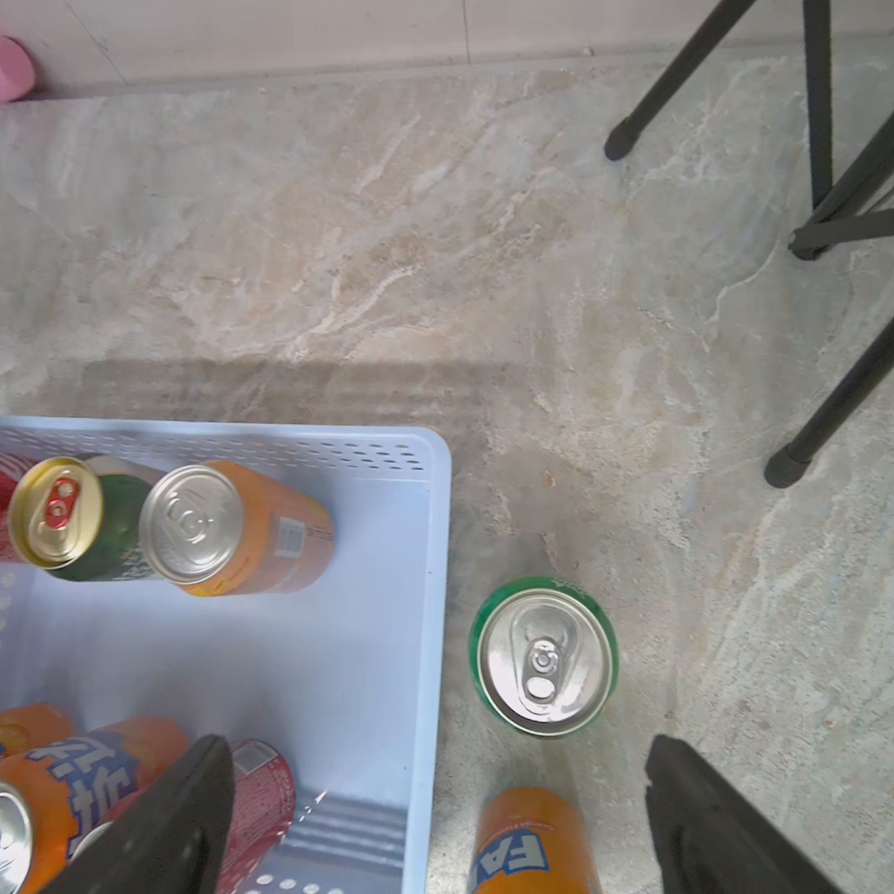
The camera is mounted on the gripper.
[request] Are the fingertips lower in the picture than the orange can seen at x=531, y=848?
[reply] No
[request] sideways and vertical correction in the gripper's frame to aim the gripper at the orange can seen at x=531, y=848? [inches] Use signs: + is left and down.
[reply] [-1.7, 6.4]
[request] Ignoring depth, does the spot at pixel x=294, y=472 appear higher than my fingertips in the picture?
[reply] Yes
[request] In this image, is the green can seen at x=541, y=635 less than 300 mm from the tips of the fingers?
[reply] Yes
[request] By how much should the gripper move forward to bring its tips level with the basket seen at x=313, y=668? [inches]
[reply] 7.2
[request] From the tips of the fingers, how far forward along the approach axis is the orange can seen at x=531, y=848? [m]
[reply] 0.075
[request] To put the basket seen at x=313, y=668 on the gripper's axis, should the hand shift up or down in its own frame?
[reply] down
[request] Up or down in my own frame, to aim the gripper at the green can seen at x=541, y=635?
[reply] down
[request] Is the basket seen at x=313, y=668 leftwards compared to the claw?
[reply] Yes
